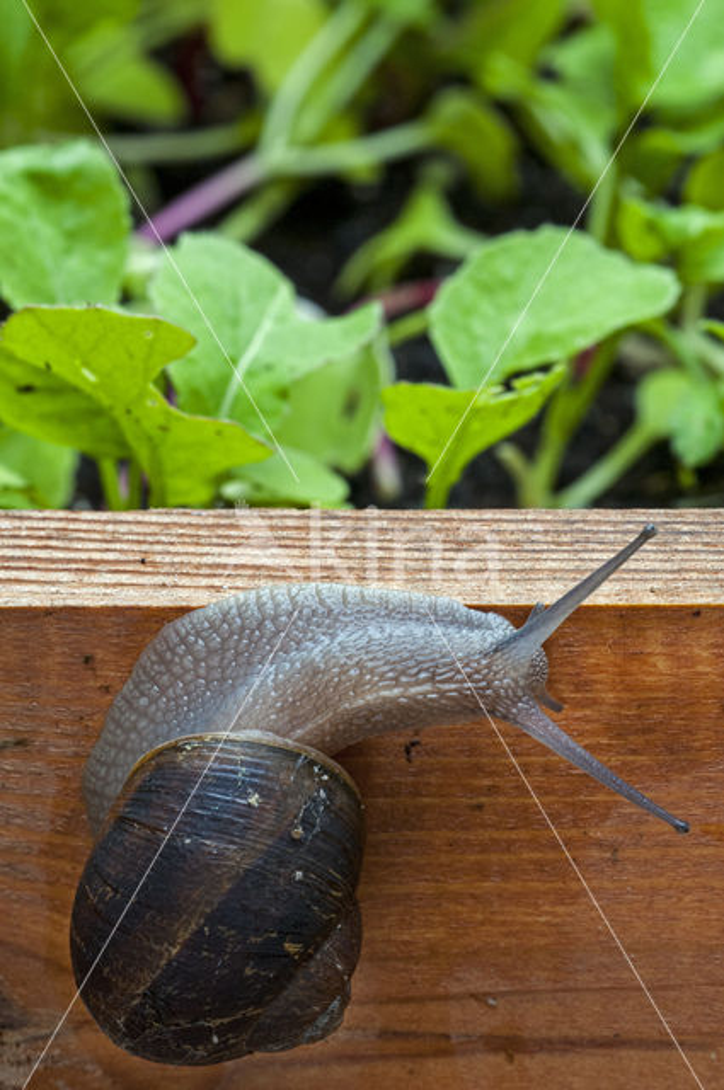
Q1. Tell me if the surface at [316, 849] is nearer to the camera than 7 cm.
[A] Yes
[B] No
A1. B

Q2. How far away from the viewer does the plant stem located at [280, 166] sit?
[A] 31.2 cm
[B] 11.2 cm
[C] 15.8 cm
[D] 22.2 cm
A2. A

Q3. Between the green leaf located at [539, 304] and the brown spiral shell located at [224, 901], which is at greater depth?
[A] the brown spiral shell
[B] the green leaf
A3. B

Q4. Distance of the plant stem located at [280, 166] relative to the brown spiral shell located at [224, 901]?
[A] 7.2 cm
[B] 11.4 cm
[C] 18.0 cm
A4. C

